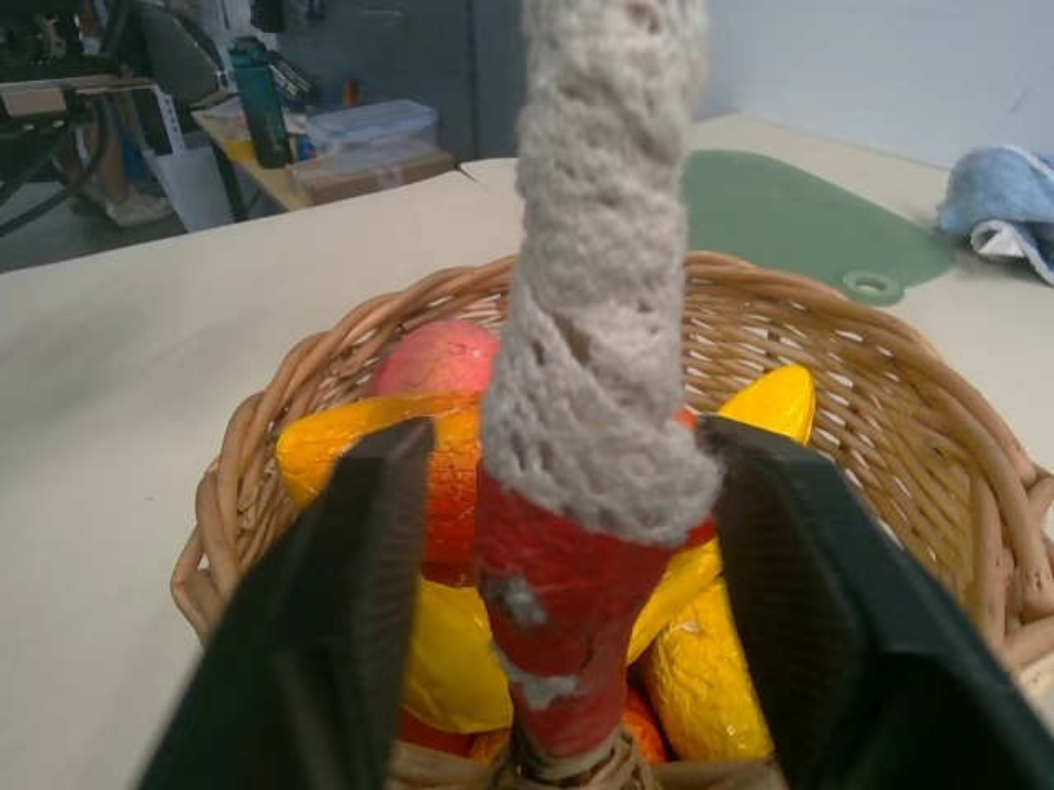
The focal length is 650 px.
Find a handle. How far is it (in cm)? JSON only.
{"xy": [601, 329], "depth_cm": 5.9}
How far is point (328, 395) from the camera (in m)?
0.209
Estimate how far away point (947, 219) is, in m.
0.482
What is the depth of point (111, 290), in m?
0.440
